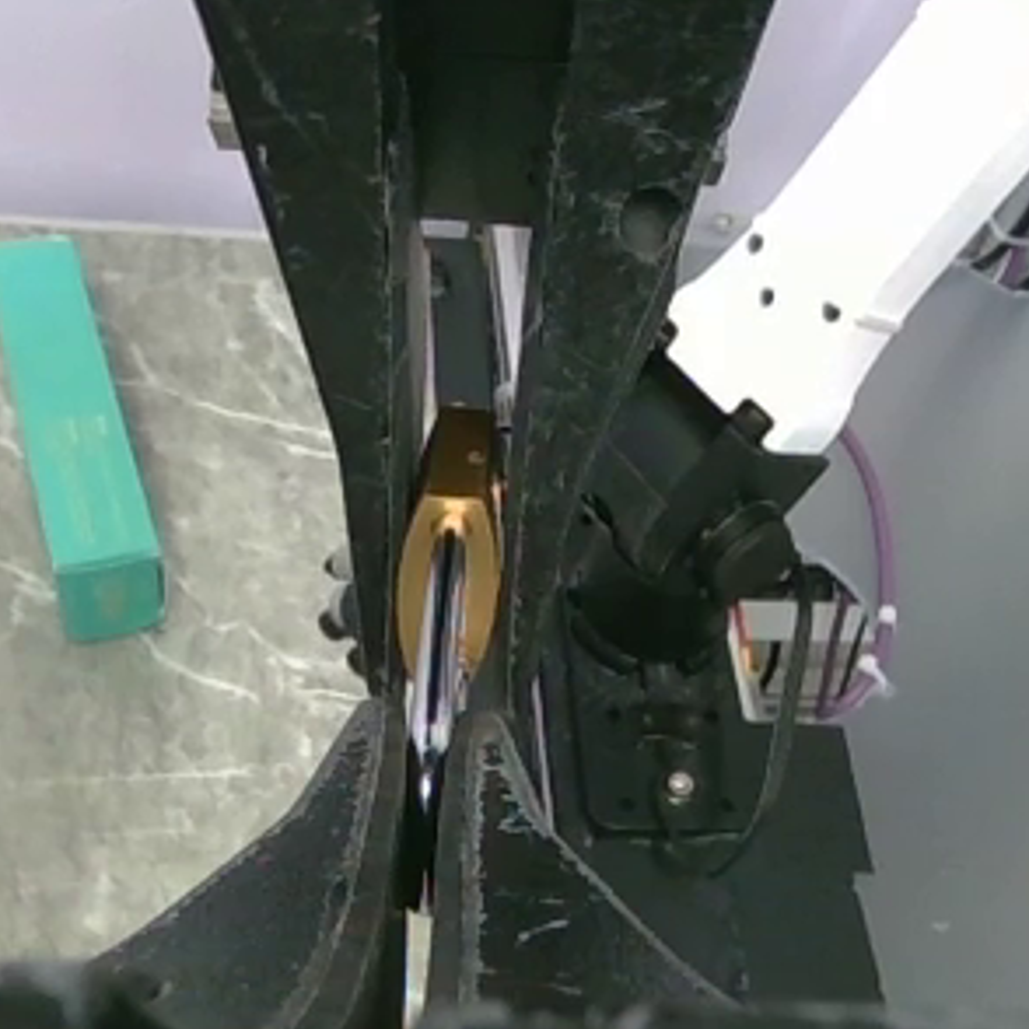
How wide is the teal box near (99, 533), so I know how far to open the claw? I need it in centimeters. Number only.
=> 4.0
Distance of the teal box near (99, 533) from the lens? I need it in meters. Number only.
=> 0.519
